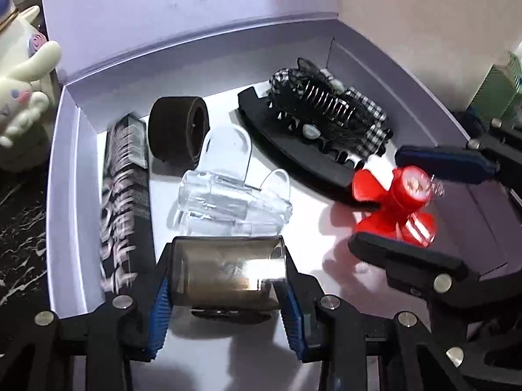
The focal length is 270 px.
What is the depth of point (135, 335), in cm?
6.6
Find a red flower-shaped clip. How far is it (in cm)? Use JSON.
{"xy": [399, 201], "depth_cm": 9.8}
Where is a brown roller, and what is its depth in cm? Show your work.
Position in the image: (178, 128)
Edges: (178, 96), (178, 168)
Span in the image = 168 - 96 = 72 px
Actual span ≈ 4.2 cm
Distance = focal length × actual span / span in the image = 270 × 4.2 / 72 = 15.8 cm
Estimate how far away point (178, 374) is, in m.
0.110
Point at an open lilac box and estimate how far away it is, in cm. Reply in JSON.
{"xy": [63, 192], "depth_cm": 11.9}
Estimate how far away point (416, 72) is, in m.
0.175
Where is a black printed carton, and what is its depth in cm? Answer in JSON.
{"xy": [126, 201], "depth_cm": 13.8}
